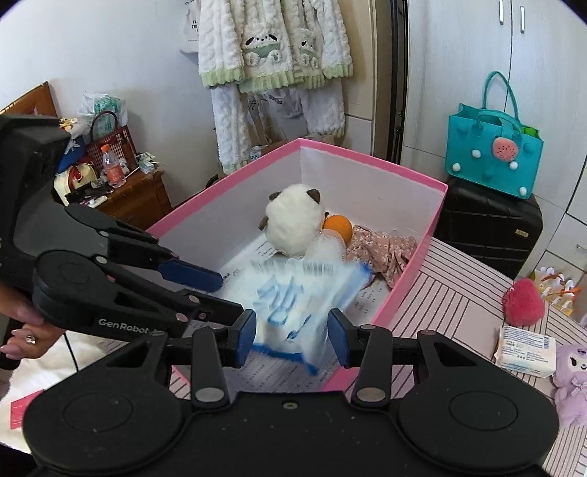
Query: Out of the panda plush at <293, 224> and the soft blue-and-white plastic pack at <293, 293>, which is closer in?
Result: The soft blue-and-white plastic pack.
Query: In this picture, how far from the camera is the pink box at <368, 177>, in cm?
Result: 30.9 cm.
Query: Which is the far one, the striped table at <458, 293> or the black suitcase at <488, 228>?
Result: The black suitcase.
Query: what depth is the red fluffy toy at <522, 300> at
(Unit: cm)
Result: 22.3 cm.
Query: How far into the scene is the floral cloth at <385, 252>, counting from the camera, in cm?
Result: 26.2 cm.
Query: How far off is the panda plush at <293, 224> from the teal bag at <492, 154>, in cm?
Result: 66.7 cm.
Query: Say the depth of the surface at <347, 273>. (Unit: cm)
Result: 17.1 cm.
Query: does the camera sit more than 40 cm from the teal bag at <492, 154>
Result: Yes.
